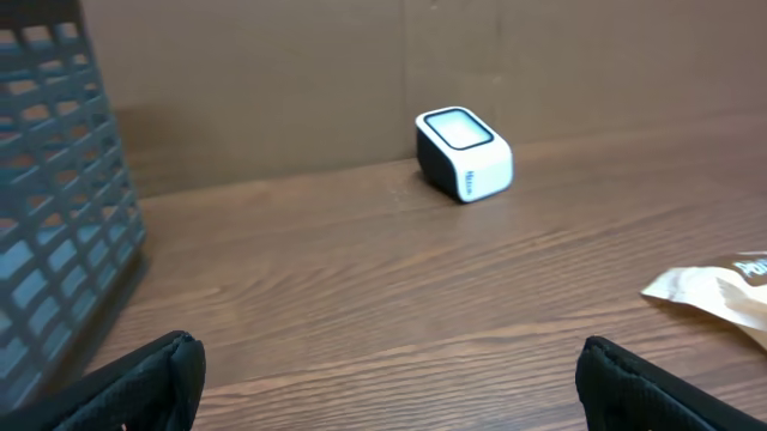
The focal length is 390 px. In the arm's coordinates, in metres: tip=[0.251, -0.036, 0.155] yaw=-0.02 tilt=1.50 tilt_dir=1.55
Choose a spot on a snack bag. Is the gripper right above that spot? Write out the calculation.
Snack bag: pixel (720, 286)
Spot straight below the gripper: below the image
Offset right in the image ≈ 0.246 m
Offset up in the image ≈ 0.159 m
Image right, in the arm's axes = (cos(yaw), sin(yaw)) = (cos(-0.02), sin(-0.02)) = (1.000, -0.020)
Image up, in the arm's axes = (-sin(yaw), cos(yaw)) = (0.020, 1.000)
Move = offset right * image right + offset up * image up = 0.246 * (1.000, -0.020) + 0.159 * (0.020, 1.000) = (0.249, 0.154) m
New position = tip + move = (0.251, -0.036) + (0.249, 0.154) = (0.500, 0.118) m
Distance to move = sqrt(0.249^2 + 0.154^2) = 0.293 m
Lined up (within 0.02 m)? 0.293 >= 0.02, so no
